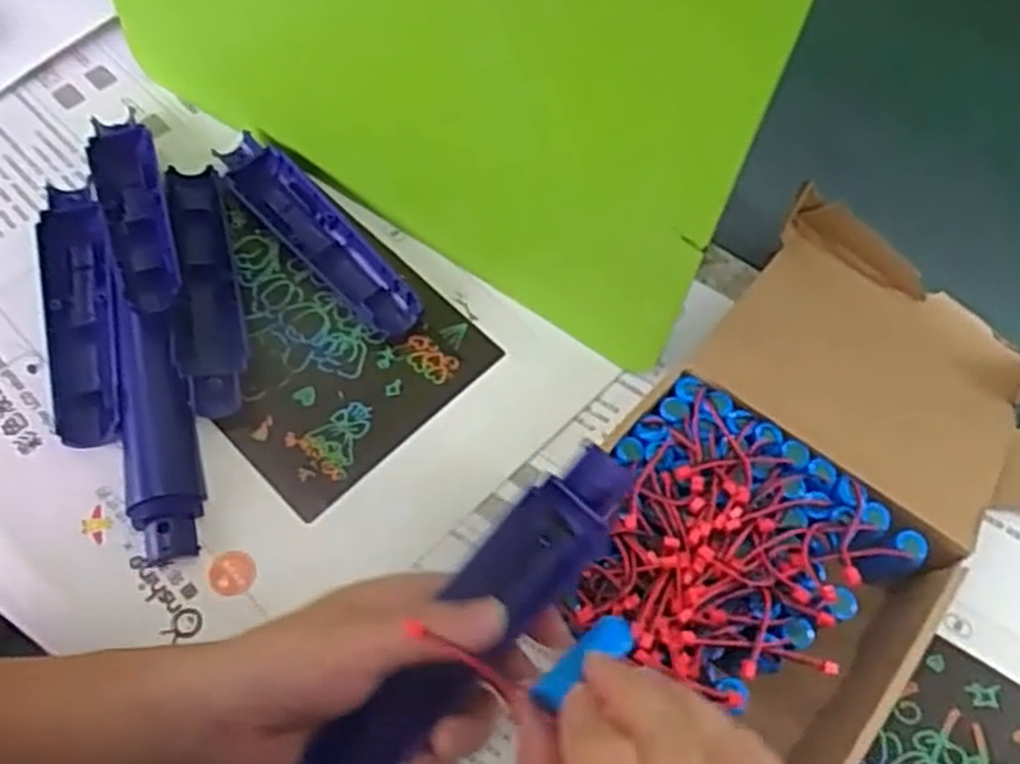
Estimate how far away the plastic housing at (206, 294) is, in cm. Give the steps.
Edge pixels: (187, 175), (220, 418)
True size ≈ 13.7 cm
Apparent size = √((220 − 187)² + (418 − 175)²) = 245 px
Focal length ≈ 880 px
Depth = focal length × true size ÷ apparent size = 880 × 13.7 ÷ 245 = 49.2 cm
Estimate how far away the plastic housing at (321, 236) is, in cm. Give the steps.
Edge pixels: (235, 148), (413, 328)
True size ≈ 14.9 cm
Apparent size = √((413 − 235)² + (328 − 148)²) = 253 px
Depth = focal length × true size ÷ apparent size = 880 × 14.9 ÷ 253 = 51.8 cm
